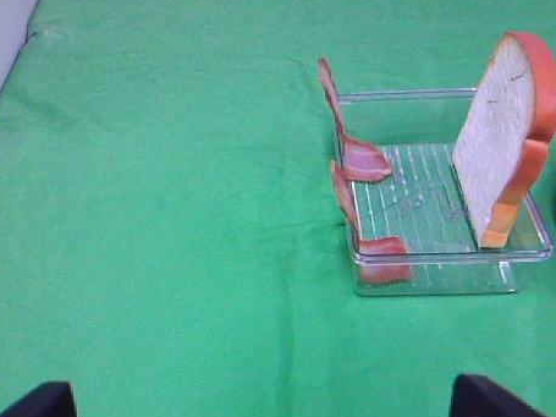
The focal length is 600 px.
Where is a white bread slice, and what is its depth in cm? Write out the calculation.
Position in the image: (500, 153)
Edge pixels: (471, 222), (544, 43)
Apparent size = √((544 − 471)² + (222 − 43)²) = 193 px
Actual size ≈ 13.8 cm
Depth = focal length × actual size / apparent size = 600 × 13.8 / 193 = 42.9 cm
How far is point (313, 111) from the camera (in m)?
0.588
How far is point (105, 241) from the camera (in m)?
0.486
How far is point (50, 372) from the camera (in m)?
0.409
